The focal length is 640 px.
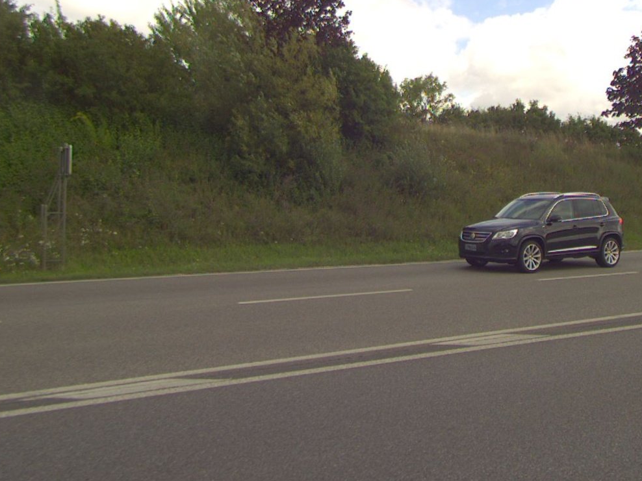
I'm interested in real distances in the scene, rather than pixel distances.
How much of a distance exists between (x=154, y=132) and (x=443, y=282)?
11.7 m

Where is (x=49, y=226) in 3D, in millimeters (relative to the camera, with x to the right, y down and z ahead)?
(-6042, -315, 14809)

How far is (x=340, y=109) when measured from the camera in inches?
913

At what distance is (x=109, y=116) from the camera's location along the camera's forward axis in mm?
18799

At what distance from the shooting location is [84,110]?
18.5 meters

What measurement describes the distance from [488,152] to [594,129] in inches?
542

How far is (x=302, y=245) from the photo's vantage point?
56.5 ft

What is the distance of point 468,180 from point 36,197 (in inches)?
586

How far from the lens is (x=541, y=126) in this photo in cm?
3458

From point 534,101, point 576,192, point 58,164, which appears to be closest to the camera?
point 58,164

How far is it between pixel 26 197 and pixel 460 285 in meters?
10.5

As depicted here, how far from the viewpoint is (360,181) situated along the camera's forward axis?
20.5 metres

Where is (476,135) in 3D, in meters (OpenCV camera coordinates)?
(6.85, -4.45, 27.49)

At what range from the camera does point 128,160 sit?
57.0 ft

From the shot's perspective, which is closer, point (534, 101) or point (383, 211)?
point (383, 211)

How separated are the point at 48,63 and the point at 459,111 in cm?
2280

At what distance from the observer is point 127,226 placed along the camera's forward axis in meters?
15.9

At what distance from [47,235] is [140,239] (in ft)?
6.63

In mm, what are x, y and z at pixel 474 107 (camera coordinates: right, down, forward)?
(8706, -7226, 35234)

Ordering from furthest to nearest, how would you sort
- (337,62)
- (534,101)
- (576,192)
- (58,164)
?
(534,101)
(576,192)
(337,62)
(58,164)

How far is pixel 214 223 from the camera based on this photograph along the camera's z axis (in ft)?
55.4

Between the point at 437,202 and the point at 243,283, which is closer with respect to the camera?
the point at 243,283

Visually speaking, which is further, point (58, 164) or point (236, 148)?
point (236, 148)
